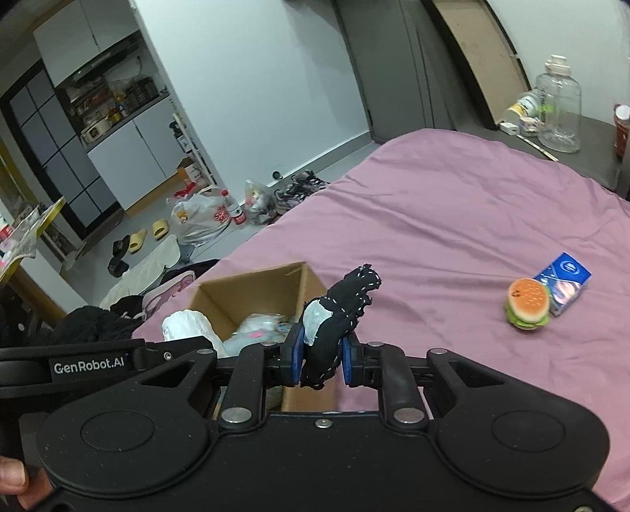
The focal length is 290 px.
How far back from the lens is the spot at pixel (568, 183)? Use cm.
approx. 34 centimetres

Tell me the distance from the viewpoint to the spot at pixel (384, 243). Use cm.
approx. 39 centimetres

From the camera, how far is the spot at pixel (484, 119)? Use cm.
approx. 60 centimetres

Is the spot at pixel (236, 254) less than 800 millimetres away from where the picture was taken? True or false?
true

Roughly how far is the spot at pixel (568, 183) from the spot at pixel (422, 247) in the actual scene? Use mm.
approx. 294 millimetres

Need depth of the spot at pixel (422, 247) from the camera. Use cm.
approx. 37 centimetres

